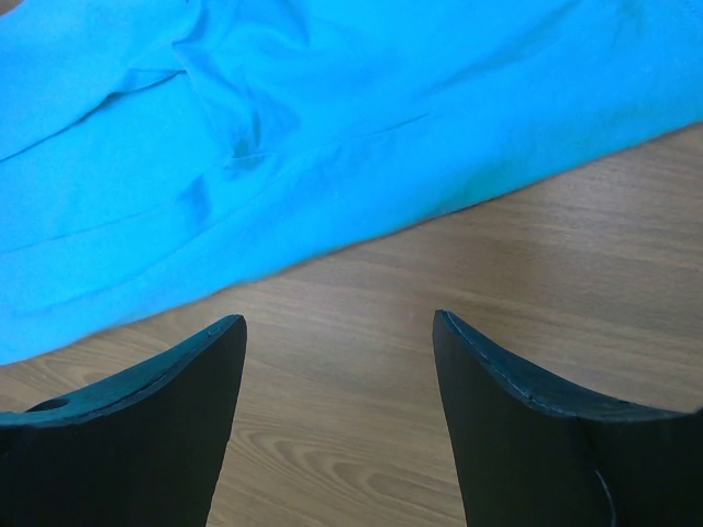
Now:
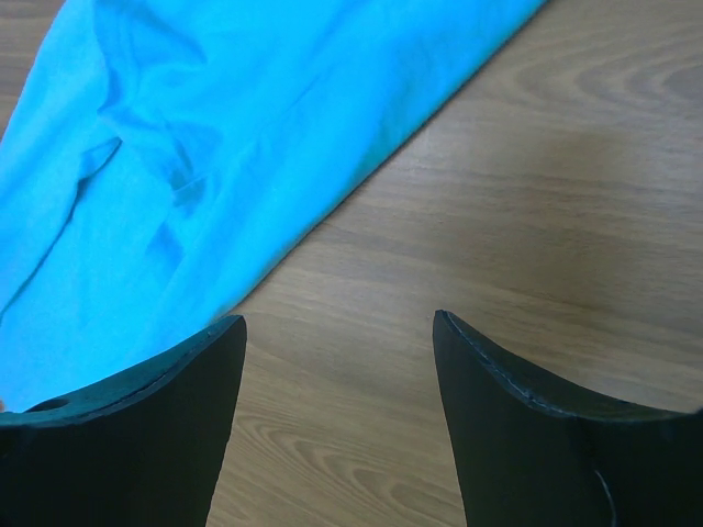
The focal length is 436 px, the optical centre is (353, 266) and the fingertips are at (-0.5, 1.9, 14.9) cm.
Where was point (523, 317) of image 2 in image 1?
[483, 315]
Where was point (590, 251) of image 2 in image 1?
[535, 258]
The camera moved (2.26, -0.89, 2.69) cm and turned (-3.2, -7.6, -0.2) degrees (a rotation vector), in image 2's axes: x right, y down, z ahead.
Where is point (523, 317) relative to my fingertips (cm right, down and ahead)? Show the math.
Same point in image 1: (483, 315)
Lens distortion: small
Corrected for the turn = (483, 315) rotated by (3.2, 7.6, 0.2) degrees = (548, 293)
Shift in x = 548 - 523 = 25 px
Pixels from centre = 548 - 353 = 195 px
Depth = (focal length * move right - pixels from centre * move ahead) / shift = (436 * 2.26 - 195 * 2.69) / 25 = (985.36 - 524.55) / 25 = 460.81 / 25 = 18.4 cm
Right of the camera = (x - centre x) * depth / focal length = (523 - 353) * 18.4 / 436 = 7.2 cm
Down from the camera = (y - centre y) * depth / focal length = (317 - 266) * 18.4 / 436 = 2.2 cm
From the fingertips = (right, down, depth) - fingertips = (7.2, 2.2, 18.4) - (-0.5, 1.9, 14.9) = (7.7, 0.3, 3.5) cm
Is that point where the fingertips would close? no
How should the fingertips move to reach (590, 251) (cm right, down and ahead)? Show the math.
Same point in image 1: (535, 258)
Lens distortion: small
Corrected for the turn = (535, 258) rotated by (3.2, 7.6, 0.2) degrees = (608, 233)
Shift in x = 608 - 590 = 18 px
Pixels from centre = 608 - 353 = 255 px
Depth = (focal length * move right - pixels from centre * move ahead) / shift = (436 * 2.26 - 255 * 2.69) / 18 = (985.36 - 685.95) / 18 = 299.41 / 18 = 16.6 cm
Right of the camera = (x - centre x) * depth / focal length = (590 - 353) * 16.6 / 436 = 9.0 cm
Down from the camera = (y - centre y) * depth / focal length = (251 - 266) * 16.6 / 436 = -0.6 cm
From the fingertips = (right, down, depth) - fingertips = (9.0, -0.6, 16.6) - (-0.5, 1.9, 14.9) = (9.5, -2.5, 1.7) cm
Is that point where the fingertips would close? no
